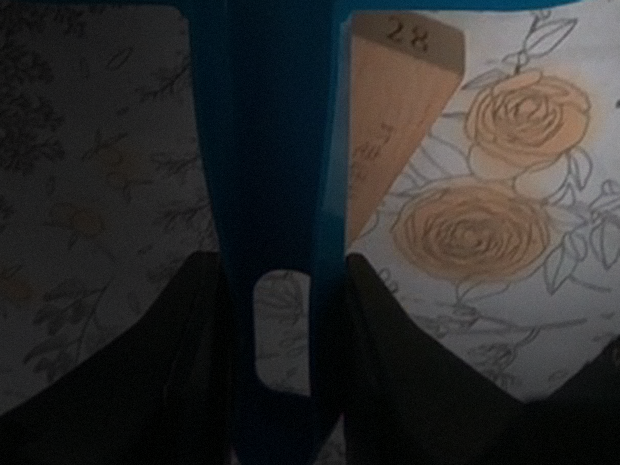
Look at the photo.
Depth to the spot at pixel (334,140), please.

~11.9 cm

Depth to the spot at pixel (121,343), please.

~10.1 cm

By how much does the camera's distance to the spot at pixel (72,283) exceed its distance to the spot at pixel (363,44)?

~10.3 cm

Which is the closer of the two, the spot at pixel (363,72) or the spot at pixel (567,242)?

the spot at pixel (363,72)

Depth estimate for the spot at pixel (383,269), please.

~24.1 cm

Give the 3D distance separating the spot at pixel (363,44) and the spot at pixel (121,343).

~8.6 cm

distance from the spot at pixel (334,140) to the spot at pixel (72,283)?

~17.0 cm

